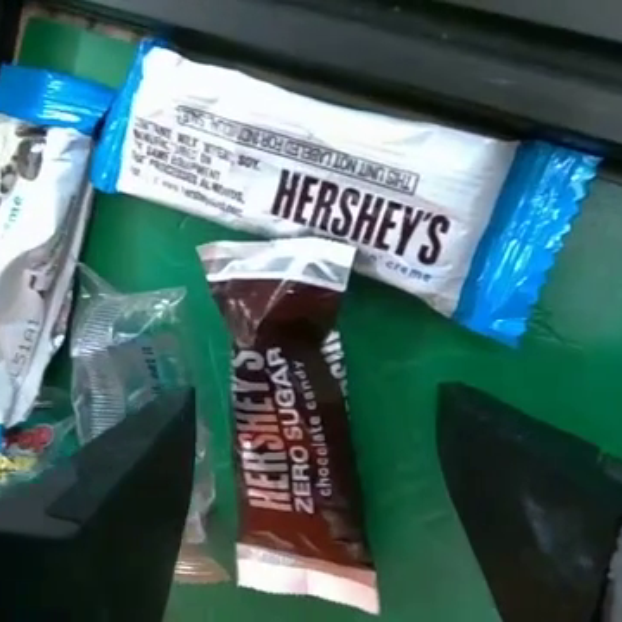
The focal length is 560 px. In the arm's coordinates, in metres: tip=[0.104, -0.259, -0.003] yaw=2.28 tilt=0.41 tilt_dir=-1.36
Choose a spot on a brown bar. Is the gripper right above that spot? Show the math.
Brown bar: at (291, 439)
Where the gripper would land: (330, 407)
Gap right in the image ≈ -0.007 m
Gap up in the image ≈ -0.007 m
Image right, in the arm's axes = (cos(yaw), sin(yaw)) = (cos(2.28), sin(2.28)) = (-0.651, 0.759)
Image up, in the arm's axes = (-sin(yaw), cos(yaw)) = (-0.759, -0.651)
Move = gap right · image right + gap up · image up = -0.007 · (-0.651, 0.759) + (-0.007) · (-0.759, -0.651) = (0.010, -0.001) m
Target = tip + move = (0.104, -0.259) + (0.010, -0.001) = (0.114, -0.260) m
Distance to move = √(0.010² + (-0.001)²) = 0.010 m
Lined up (within 0.02 m)? 0.010 < 0.02, so yes
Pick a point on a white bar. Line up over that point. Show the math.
White bar: at (306, 182)
Where the gripper would land: (330, 407)
Gap right in the image ≈ -0.004 m
Gap up in the image ≈ 0.043 m
Image right, in the arm's axes = (cos(yaw), sin(yaw)) = (cos(2.28), sin(2.28)) = (-0.651, 0.759)
Image up, in the arm's axes = (-sin(yaw), cos(yaw)) = (-0.759, -0.651)
Move = gap right · image right + gap up · image up = -0.004 · (-0.651, 0.759) + 0.043 · (-0.759, -0.651) = (-0.030, -0.031) m
Target = tip + move = (0.104, -0.259) + (-0.030, -0.031) = (0.074, -0.290) m
Distance to move = √((-0.030)² + (-0.031)²) = 0.043 m
Lined up before the move (within 0.02 m)? 0.043 ≥ 0.02, so no
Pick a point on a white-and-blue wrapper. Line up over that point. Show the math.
White-and-blue wrapper: at (7, 260)
Where the gripper would land: (330, 407)
Gap right in the image ≈ -0.072 m
Gap up in the image ≈ 0.027 m
Image right, in the arm's axes = (cos(yaw), sin(yaw)) = (cos(2.28), sin(2.28)) = (-0.651, 0.759)
Image up, in the arm's axes = (-sin(yaw), cos(yaw)) = (-0.759, -0.651)
Move = gap right · image right + gap up · image up = -0.072 · (-0.651, 0.759) + 0.027 · (-0.759, -0.651) = (0.026, -0.072) m
Target = tip + move = (0.104, -0.259) + (0.026, -0.072) = (0.130, -0.331) m
Distance to move = √(0.026² + (-0.072)²) = 0.077 m
Lined up before the move (within 0.02 m)? 0.077 ≥ 0.02, so no
